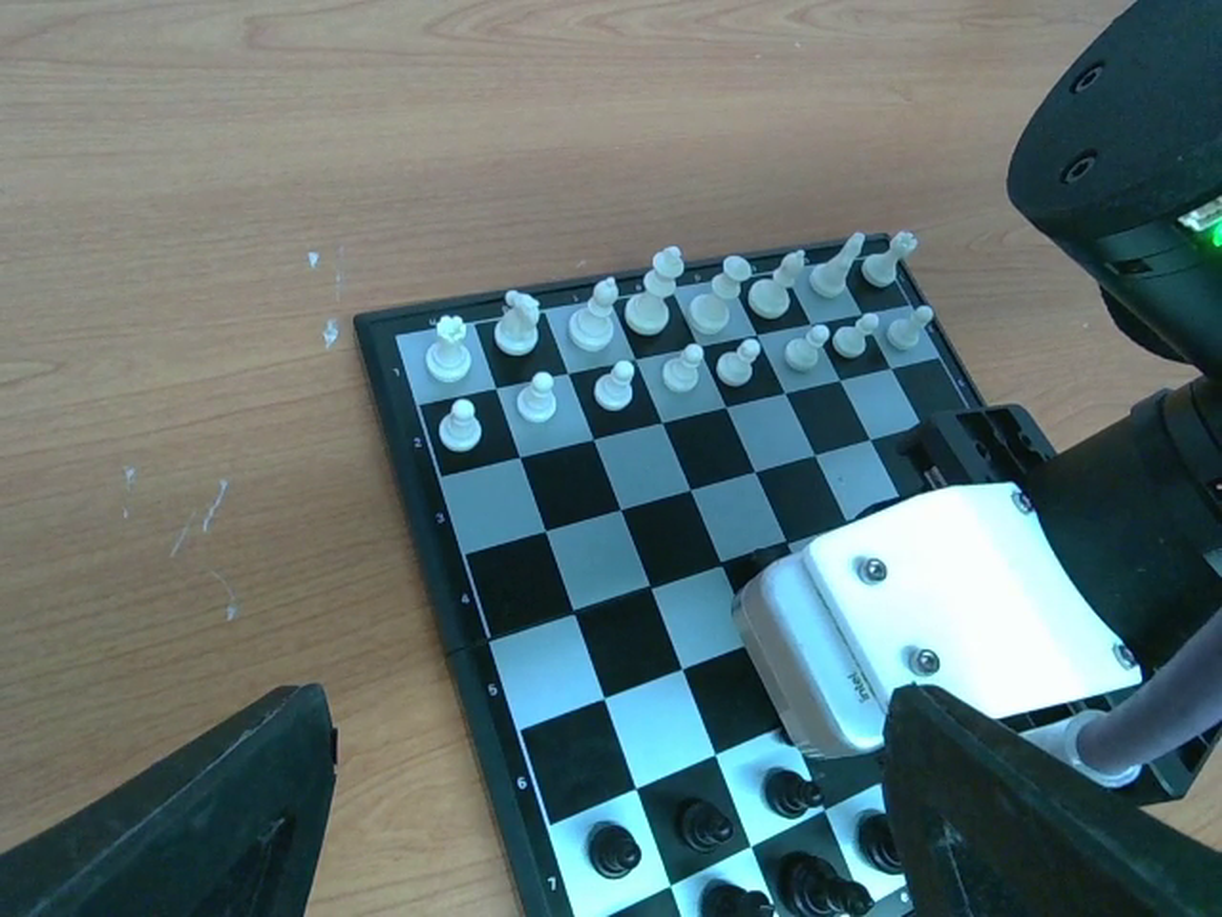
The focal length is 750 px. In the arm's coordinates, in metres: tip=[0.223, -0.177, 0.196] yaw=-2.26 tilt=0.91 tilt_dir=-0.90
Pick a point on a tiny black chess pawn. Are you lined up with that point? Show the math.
Tiny black chess pawn: at (821, 879)
Spot straight below the gripper: (470, 787)
Offset right in the image ≈ 0.114 m
Offset up in the image ≈ -0.029 m
Image right, in the arm's axes = (cos(yaw), sin(yaw)) = (cos(-2.26), sin(-2.26)) = (-0.636, -0.772)
Image up, in the arm's axes = (-sin(yaw), cos(yaw)) = (0.772, -0.636)
Move = offset right × image right + offset up × image up = 0.114 × (-0.636, -0.772) + (-0.029) × (0.772, -0.636) = (-0.095, -0.070) m
Goal = tip + move = (0.223, -0.177) + (-0.095, -0.070) = (0.128, -0.247) m
Distance to move = √((-0.095)² + (-0.070)²) = 0.118 m
Lined up (within 0.02 m)? 0.118 ≥ 0.02, so no
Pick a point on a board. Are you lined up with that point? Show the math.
Board: at (587, 543)
Spot straight below the gripper: (470, 787)
Offset right in the image ≈ 0.036 m
Offset up in the image ≈ 0.085 m
Image right, in the arm's axes = (cos(yaw), sin(yaw)) = (cos(-2.26), sin(-2.26)) = (-0.636, -0.772)
Image up, in the arm's axes = (-sin(yaw), cos(yaw)) = (0.772, -0.636)
Move = offset right × image right + offset up × image up = 0.036 × (-0.636, -0.772) + 0.085 × (0.772, -0.636) = (0.043, -0.082) m
Goal = tip + move = (0.223, -0.177) + (0.043, -0.082) = (0.266, -0.259) m
Distance to move = √(0.043² + (-0.082)²) = 0.093 m
Lined up (within 0.02 m)? 0.093 ≥ 0.02, so no
